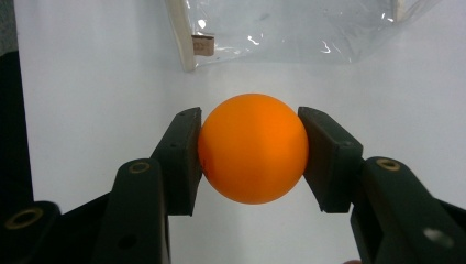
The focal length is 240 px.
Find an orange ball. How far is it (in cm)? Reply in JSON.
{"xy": [253, 149], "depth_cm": 7.8}
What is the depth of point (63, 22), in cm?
24.4
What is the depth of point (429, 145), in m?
0.238
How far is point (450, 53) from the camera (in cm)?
24.6
